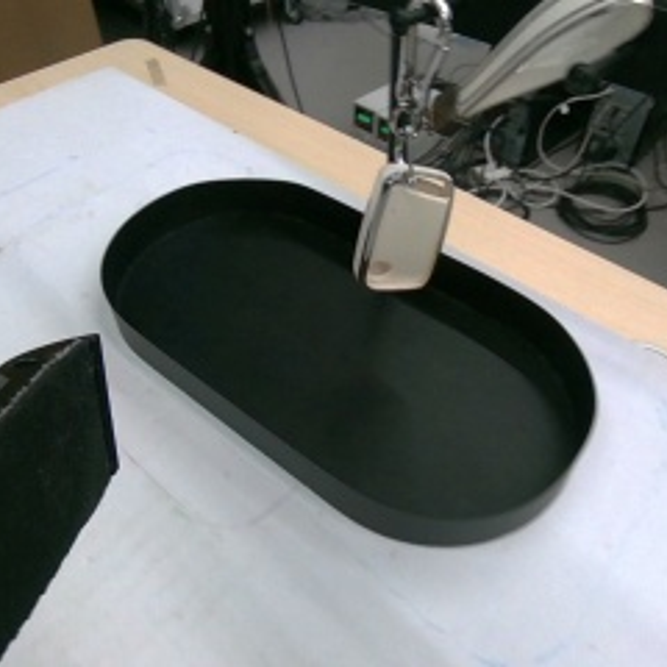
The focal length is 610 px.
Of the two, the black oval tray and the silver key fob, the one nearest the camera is the silver key fob.
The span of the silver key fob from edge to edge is 3.8 cm.
